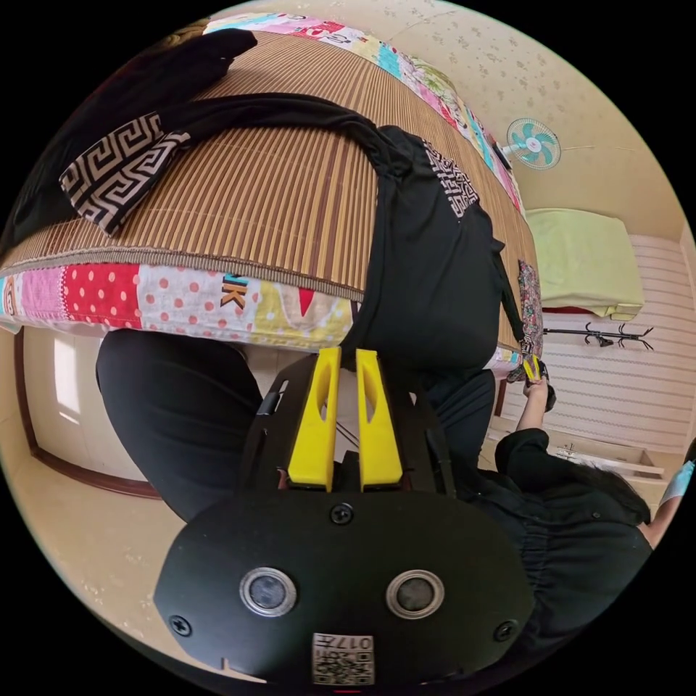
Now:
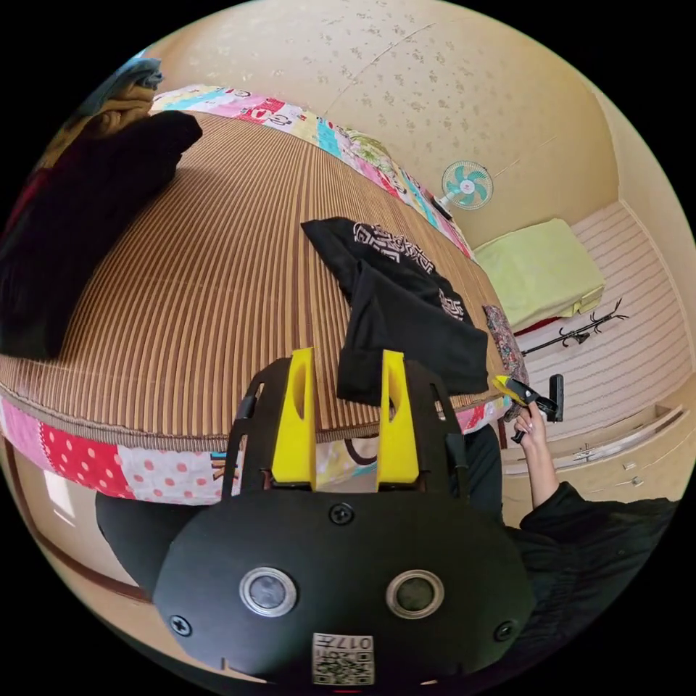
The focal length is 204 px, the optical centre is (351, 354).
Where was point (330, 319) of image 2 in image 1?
[359, 196]
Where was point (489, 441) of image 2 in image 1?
[488, 384]
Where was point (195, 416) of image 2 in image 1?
[219, 241]
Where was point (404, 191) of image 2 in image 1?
[464, 126]
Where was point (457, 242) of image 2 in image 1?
[510, 192]
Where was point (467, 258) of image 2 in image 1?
[516, 210]
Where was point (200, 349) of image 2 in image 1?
[235, 192]
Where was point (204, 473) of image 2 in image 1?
[214, 296]
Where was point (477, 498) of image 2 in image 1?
[460, 432]
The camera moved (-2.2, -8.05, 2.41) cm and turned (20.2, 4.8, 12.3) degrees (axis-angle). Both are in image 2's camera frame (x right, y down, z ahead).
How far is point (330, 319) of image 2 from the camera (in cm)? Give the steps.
Same point in image 1: (359, 196)
Lens distortion: too large to triangulate
Depth by eye ≈ 29.7 cm
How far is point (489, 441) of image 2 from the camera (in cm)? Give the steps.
Same point in image 1: (488, 384)
Lens distortion: too large to triangulate
Depth by eye ≈ 55.7 cm
